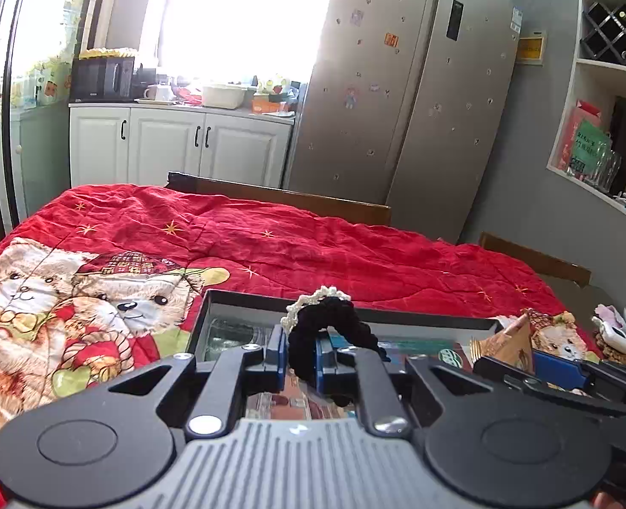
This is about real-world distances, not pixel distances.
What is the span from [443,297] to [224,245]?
1.004ft

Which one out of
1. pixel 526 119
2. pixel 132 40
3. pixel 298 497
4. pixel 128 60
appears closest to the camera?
pixel 298 497

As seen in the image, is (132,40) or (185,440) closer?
(185,440)

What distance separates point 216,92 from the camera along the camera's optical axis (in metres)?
1.508

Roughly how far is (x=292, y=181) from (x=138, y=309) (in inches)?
44.69

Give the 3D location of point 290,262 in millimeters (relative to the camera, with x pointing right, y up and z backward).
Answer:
(-29, -10, -403)

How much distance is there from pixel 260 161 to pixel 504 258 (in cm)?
133.9

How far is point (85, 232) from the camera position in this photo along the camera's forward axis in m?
0.346

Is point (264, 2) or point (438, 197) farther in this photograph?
point (264, 2)

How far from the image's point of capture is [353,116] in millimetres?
1211

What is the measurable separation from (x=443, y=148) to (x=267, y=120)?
87.9 cm

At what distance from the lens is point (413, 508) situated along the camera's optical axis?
36 millimetres

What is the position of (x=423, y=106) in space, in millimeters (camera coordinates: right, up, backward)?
(478, 633, -1199)

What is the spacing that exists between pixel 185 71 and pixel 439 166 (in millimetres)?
1631

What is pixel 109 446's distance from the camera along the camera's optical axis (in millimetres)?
44

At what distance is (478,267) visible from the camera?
52.0 cm

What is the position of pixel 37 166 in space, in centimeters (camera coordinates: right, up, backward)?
(-166.3, 54.7, -132.6)

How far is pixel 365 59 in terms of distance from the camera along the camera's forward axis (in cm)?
109.0

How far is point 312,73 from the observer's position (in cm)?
111.1

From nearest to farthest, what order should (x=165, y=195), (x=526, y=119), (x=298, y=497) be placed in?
(x=298, y=497)
(x=165, y=195)
(x=526, y=119)

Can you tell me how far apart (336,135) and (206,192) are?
80.7 cm

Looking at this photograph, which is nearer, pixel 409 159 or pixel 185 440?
pixel 185 440

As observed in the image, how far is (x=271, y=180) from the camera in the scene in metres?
1.673
